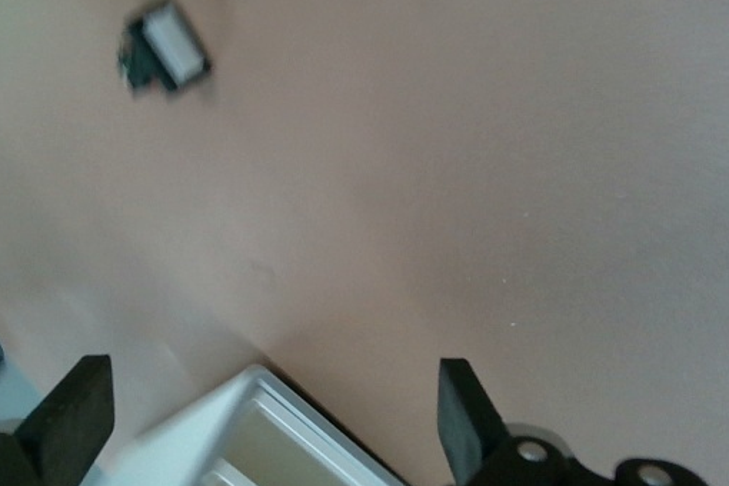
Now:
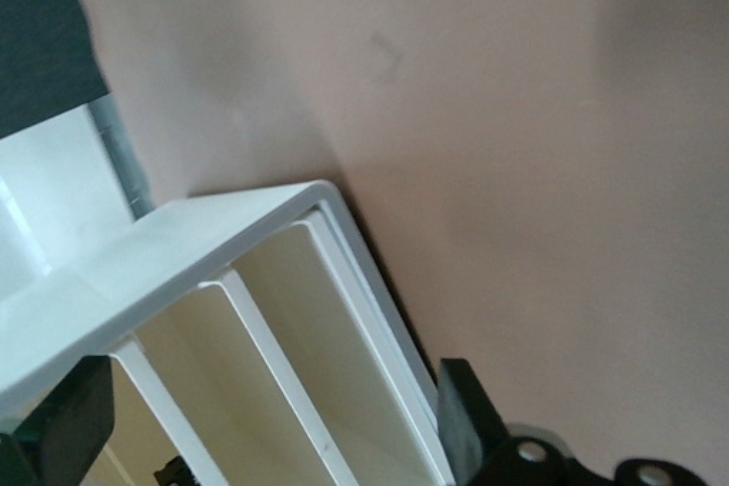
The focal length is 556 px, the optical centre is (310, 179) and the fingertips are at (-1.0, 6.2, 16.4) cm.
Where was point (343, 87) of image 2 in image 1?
[243, 300]
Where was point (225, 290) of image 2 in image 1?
[227, 482]
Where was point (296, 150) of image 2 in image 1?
[224, 353]
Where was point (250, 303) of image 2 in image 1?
[251, 484]
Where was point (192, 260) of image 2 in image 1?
[187, 469]
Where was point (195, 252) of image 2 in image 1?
[189, 462]
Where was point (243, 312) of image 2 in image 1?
out of view
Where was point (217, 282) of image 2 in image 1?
[217, 475]
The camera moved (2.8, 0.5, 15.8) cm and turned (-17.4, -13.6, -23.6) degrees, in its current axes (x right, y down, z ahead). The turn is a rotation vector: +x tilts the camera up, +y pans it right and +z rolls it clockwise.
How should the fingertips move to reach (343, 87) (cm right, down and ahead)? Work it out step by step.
Match in image 1: (243, 300)
Lens distortion: small
With the camera's turn undone = (243, 300) rotated by (17.4, 13.6, 23.6) degrees = (365, 124)
Parallax in y = 124 - 87 = 37 px
Pixels from centre = 124 - 179 = -55 px
Depth = (focal length * move down - pixels from centre * move ahead) / parallax = (556 * 0.5 - (-55) * 15.8) / 37 = (278 - (-869)) / 37 = 1147 / 37 = 31.0 cm
Right of the camera = (x - centre x) * depth / focal length = (343 - 310) * 31.0 / 556 = 1.8 cm
Down from the camera = (y - centre y) * depth / focal length = (87 - 179) * 31.0 / 556 = -5.1 cm
Offset = (right, down, depth) - fingertips = (1.8, -5.1, 31.0) - (-1.0, 6.2, 16.4) = (2.8, -11.3, 14.6) cm
Would the fingertips close on that exact spot? no
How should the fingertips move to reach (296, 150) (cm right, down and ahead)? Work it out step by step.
Match in image 1: (224, 353)
Lens distortion: small
With the camera's turn undone = (224, 353) rotated by (17.4, 13.6, 23.6) degrees = (329, 162)
Parallax in x = 329 - 296 = 33 px
Pixels from centre = 329 - 310 = 19 px
Depth = (focal length * move right - pixels from centre * move ahead) / parallax = (556 * 2.8 - 19 * 15.8) / 33 = (1556.8 - 300.2) / 33 = 1256.6 / 33 = 38.1 cm
Right of the camera = (x - centre x) * depth / focal length = (296 - 310) * 38.1 / 556 = -1.0 cm
Down from the camera = (y - centre y) * depth / focal length = (150 - 179) * 38.1 / 556 = -2.0 cm
Offset = (right, down, depth) - fingertips = (-1.0, -2.0, 38.1) - (-1.0, 6.2, 16.4) = (0.0, -8.2, 21.7) cm
Would the fingertips close on that exact spot? no
